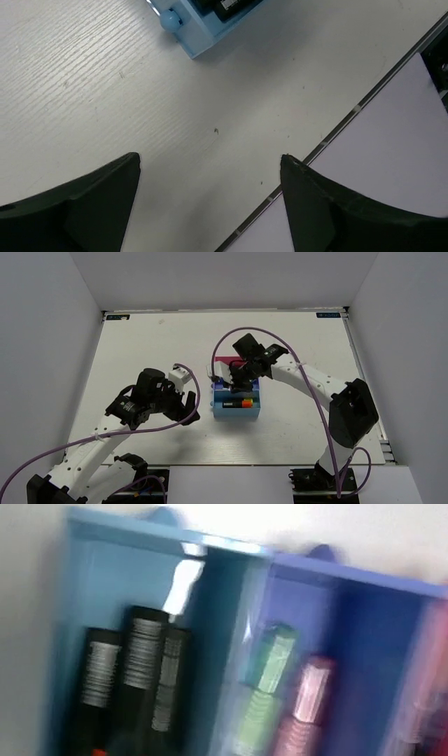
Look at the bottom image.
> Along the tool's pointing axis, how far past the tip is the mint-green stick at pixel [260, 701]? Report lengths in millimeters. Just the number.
67
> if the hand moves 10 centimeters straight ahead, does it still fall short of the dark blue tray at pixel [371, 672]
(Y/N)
N
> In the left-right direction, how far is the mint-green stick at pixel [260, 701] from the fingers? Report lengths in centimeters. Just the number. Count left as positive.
-5.8
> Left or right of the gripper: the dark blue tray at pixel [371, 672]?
right
